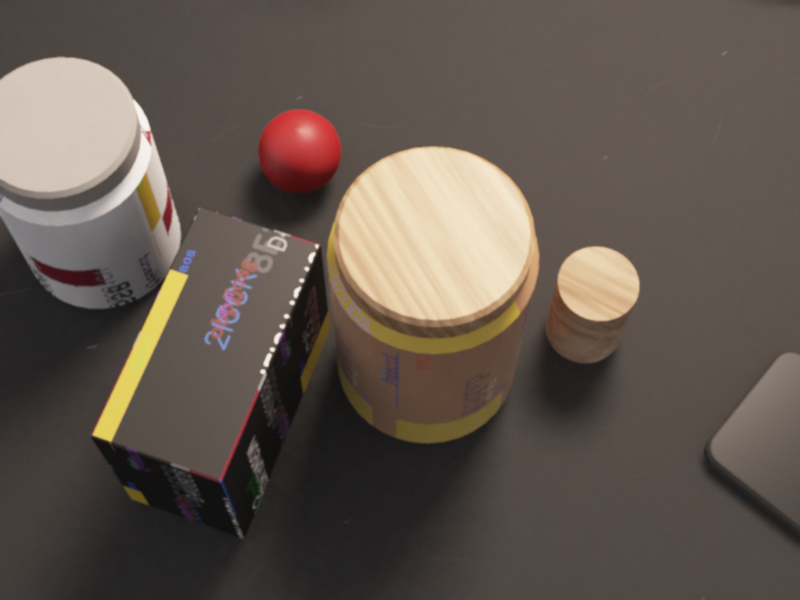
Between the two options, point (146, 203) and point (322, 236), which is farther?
point (322, 236)

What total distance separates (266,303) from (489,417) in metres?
0.126

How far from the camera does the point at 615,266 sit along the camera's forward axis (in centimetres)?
58.1

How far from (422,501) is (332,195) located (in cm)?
16.0

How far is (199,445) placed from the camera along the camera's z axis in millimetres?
506

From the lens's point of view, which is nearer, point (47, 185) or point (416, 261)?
point (416, 261)

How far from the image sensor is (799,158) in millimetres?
662

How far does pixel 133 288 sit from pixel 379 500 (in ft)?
0.490

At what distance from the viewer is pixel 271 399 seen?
54.3 centimetres

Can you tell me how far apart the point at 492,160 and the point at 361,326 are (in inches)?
7.45

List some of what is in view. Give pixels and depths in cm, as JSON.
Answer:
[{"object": "box", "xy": [217, 372], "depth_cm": 51.8}, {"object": "jar", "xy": [430, 291], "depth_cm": 48.4}]

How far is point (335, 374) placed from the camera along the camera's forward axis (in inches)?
24.17

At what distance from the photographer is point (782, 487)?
585 millimetres

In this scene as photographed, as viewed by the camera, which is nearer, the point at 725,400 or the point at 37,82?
the point at 37,82

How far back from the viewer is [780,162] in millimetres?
661

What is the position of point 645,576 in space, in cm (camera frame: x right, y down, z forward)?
(10.7, 12.0, 57.7)

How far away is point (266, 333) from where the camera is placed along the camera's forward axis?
52.5 cm

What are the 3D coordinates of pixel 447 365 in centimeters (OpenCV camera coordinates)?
(1.8, 2.5, 50.8)
